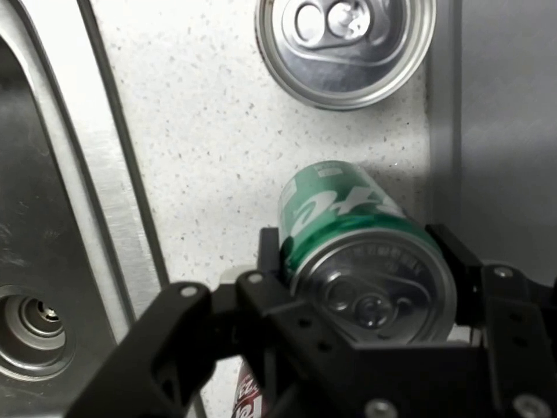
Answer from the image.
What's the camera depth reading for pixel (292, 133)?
about 24.3 cm
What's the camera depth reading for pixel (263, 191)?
about 25.4 cm
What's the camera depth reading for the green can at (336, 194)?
about 16.2 cm
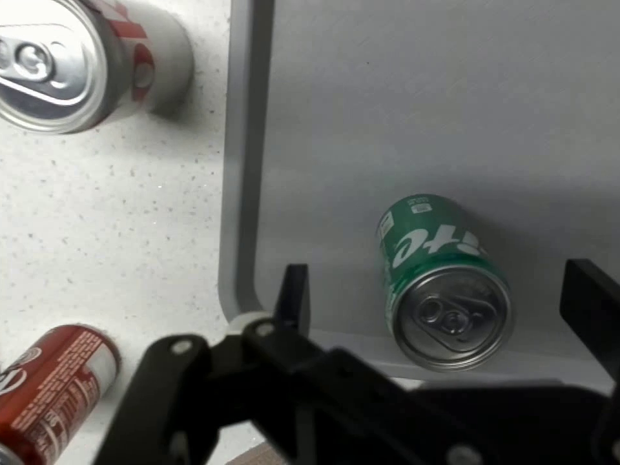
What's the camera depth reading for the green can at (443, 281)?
about 19.5 cm
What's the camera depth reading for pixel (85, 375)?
about 31.0 cm
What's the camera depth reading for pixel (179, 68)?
about 25.0 cm
